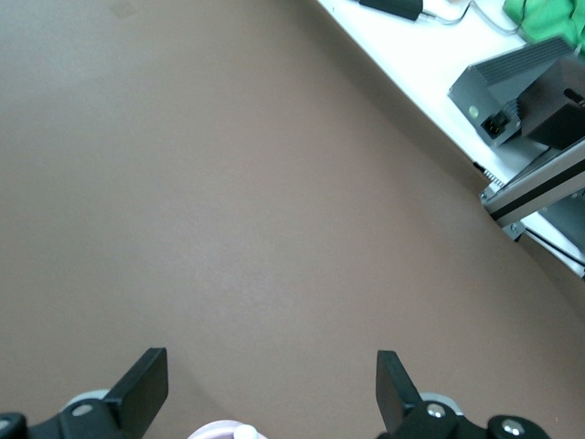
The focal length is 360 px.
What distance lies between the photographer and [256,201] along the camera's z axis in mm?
401

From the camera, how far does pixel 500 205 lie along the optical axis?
443mm

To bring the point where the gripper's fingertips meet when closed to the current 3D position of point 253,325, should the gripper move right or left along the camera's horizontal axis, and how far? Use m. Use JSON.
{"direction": "left", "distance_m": 0.031}

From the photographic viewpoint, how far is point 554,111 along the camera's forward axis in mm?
428

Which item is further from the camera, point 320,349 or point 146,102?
point 146,102

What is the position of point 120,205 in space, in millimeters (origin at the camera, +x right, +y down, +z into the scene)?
(-183, -19, 368)

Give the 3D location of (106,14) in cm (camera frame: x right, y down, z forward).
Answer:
(-25.0, -27.7, 46.5)

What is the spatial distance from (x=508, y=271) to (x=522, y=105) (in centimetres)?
23.6

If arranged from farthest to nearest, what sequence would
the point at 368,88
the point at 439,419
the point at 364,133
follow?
the point at 368,88, the point at 364,133, the point at 439,419

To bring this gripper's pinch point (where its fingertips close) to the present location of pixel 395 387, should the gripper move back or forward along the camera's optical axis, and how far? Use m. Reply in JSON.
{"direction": "back", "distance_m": 0.045}

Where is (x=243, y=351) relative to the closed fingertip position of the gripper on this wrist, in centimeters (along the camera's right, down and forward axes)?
(-3.9, 6.0, 17.3)

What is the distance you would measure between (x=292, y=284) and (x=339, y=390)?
0.111 metres

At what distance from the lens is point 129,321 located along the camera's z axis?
0.327 m

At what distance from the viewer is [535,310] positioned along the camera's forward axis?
41.9cm

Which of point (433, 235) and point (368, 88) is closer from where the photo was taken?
point (433, 235)

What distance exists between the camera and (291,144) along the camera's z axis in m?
0.441

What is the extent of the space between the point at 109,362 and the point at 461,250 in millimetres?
396

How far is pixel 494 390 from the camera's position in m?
0.371

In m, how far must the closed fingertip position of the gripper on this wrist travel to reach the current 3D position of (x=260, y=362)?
0.187

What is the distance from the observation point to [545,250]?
0.457 meters

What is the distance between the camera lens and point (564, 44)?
1.917ft

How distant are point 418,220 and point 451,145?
139mm

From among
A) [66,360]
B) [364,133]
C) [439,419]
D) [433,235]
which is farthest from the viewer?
[364,133]

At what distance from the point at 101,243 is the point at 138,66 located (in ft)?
0.779

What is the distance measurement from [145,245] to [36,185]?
0.129 m

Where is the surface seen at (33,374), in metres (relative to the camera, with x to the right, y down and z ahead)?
(-0.221, 0.127, 0.296)

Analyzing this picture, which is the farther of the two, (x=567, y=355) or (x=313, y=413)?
(x=567, y=355)
